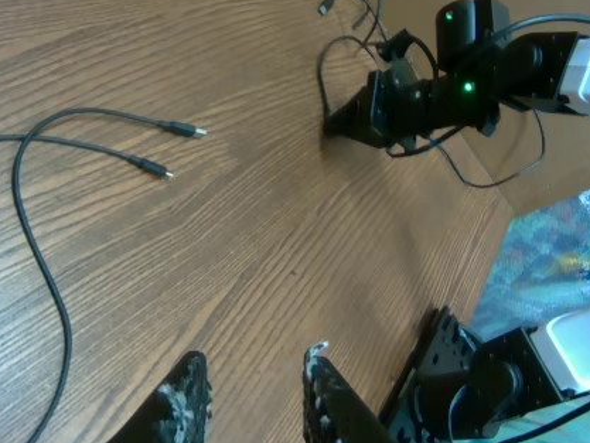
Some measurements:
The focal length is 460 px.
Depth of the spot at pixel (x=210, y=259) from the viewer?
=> roughly 42 cm
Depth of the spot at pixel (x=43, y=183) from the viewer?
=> roughly 35 cm
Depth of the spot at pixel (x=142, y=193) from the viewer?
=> roughly 40 cm
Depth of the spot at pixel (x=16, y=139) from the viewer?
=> roughly 35 cm
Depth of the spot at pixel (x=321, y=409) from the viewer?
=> roughly 7 cm
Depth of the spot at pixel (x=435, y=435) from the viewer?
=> roughly 45 cm
